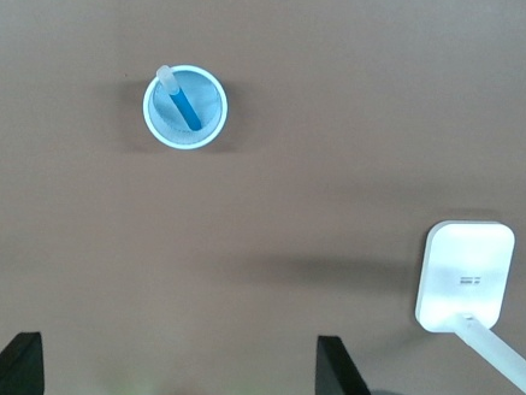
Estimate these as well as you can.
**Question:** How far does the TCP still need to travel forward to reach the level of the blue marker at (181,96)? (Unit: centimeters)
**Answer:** 37.2

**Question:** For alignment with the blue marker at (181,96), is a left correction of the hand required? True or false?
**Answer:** True.

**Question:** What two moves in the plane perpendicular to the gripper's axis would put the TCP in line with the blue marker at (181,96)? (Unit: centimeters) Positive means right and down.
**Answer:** (-2.3, -10.8)

